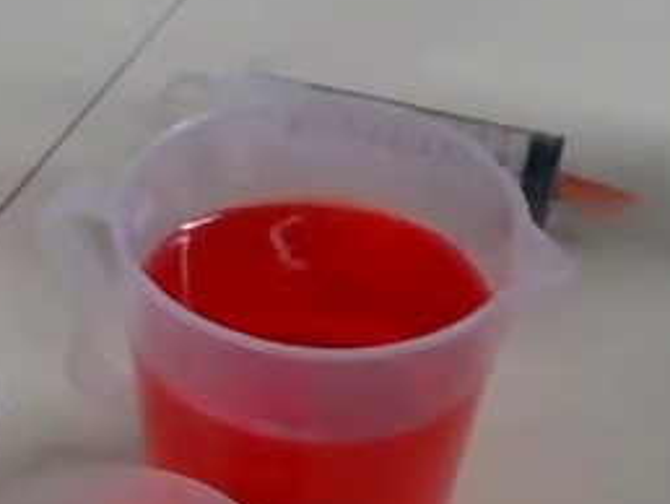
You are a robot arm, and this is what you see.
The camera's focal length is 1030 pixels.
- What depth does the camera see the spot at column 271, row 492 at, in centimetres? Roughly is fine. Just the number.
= 22
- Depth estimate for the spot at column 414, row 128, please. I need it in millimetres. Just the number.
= 252
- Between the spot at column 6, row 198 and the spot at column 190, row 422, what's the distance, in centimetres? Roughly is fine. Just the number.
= 18
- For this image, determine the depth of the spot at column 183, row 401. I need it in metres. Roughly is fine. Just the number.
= 0.21
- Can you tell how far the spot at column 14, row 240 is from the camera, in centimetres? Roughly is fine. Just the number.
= 35
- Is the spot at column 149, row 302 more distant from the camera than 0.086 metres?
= Yes
